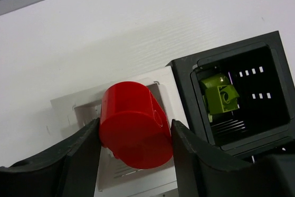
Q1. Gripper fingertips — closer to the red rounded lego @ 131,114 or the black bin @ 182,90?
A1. red rounded lego

